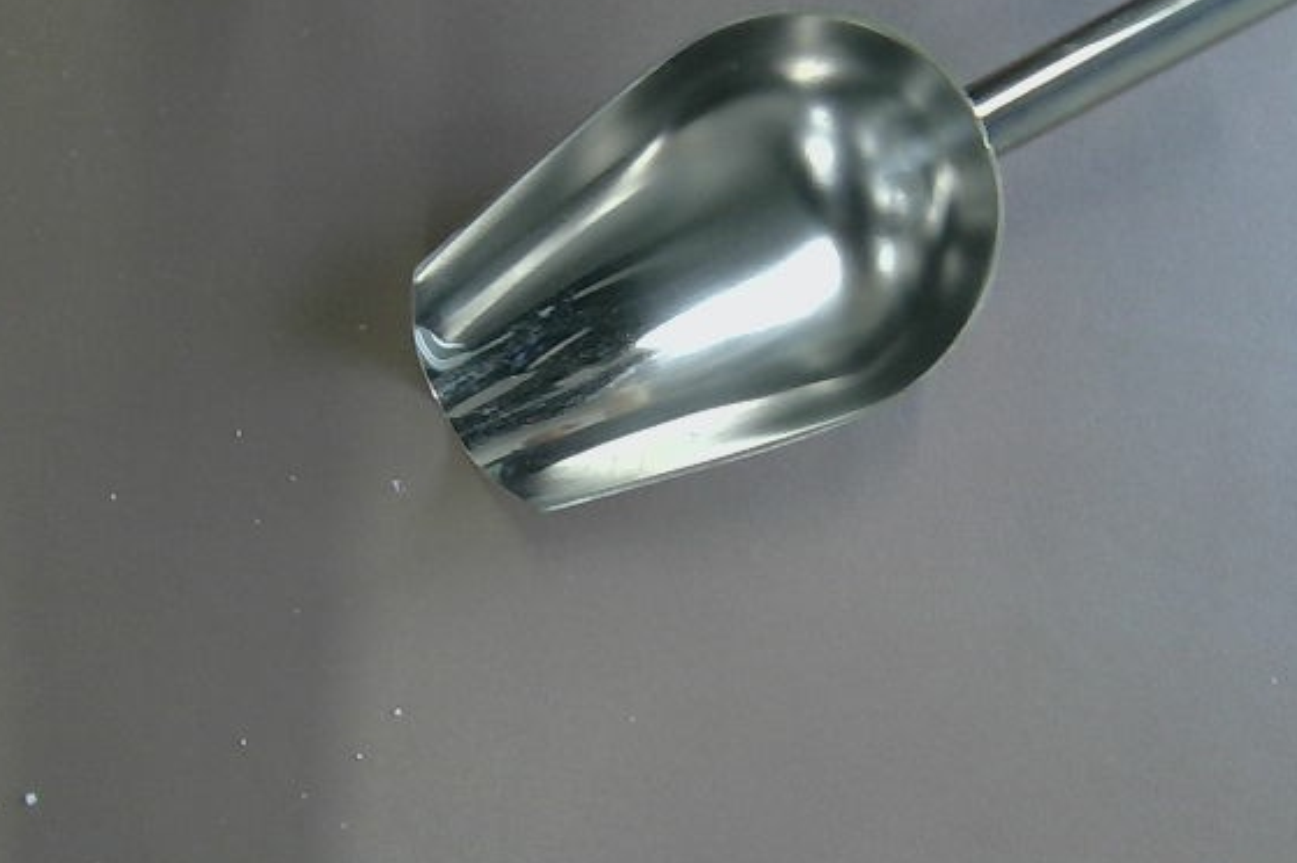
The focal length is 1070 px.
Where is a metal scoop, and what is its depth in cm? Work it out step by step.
Pixel: (718, 298)
Opposite edges: (782, 14), (978, 298)
Span in pixels = √((978 - 782)² + (298 - 14)²) = 345 px
Real span ≈ 8.3 cm
Depth = focal length × real span / span in pixels = 1070 × 8.3 / 345 = 25.7 cm
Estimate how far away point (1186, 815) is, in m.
0.314
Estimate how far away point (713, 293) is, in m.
0.270
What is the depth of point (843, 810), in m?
0.307
